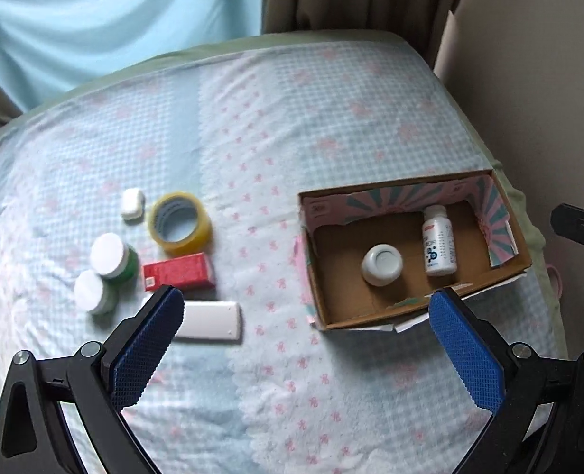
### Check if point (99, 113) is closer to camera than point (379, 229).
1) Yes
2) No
2

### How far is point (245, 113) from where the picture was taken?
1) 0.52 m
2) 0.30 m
1

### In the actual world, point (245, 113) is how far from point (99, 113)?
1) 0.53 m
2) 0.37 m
2

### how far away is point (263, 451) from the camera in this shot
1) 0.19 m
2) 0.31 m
2

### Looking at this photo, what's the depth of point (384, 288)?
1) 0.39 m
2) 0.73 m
1

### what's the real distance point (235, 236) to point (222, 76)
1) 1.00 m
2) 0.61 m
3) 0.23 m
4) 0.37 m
4

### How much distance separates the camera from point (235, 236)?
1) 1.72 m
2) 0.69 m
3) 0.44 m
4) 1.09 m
3

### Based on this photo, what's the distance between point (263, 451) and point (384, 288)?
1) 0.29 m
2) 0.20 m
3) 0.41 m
1

